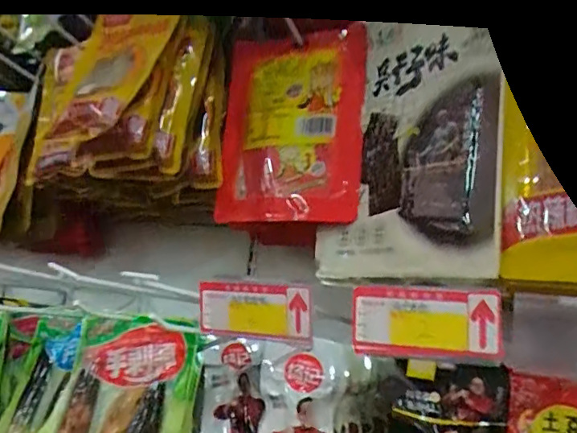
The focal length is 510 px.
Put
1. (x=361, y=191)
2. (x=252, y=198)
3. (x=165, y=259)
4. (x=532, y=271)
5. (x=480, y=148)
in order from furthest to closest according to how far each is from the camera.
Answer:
(x=165, y=259), (x=252, y=198), (x=361, y=191), (x=480, y=148), (x=532, y=271)

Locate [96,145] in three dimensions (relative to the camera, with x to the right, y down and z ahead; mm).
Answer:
(-190, -70, 507)

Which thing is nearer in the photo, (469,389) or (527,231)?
(527,231)

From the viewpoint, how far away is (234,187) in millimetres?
584

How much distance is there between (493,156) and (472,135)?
2.9cm

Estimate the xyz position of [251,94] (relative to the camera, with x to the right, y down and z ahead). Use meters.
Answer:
(-0.044, -0.142, 0.601)

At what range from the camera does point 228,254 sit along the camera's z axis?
77.9 cm

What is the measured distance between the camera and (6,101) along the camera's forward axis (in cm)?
91.0

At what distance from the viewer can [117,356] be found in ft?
1.747

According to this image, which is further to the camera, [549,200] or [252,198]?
[252,198]

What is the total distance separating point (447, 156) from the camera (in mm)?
435

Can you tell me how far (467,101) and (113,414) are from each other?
0.448 m

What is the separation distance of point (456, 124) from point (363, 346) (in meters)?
0.214

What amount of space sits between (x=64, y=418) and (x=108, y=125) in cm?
30.0

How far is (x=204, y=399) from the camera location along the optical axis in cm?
53.7

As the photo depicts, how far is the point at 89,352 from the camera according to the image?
0.551 meters

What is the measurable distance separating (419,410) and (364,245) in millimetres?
152

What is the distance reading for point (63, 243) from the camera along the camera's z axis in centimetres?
79.3

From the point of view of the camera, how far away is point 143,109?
50.3 cm

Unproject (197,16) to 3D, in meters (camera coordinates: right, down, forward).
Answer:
(-0.095, -0.207, 0.533)

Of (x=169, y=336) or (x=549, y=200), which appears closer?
(x=549, y=200)

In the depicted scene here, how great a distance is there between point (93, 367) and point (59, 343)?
0.153 m

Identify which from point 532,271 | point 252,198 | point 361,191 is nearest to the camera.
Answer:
point 532,271
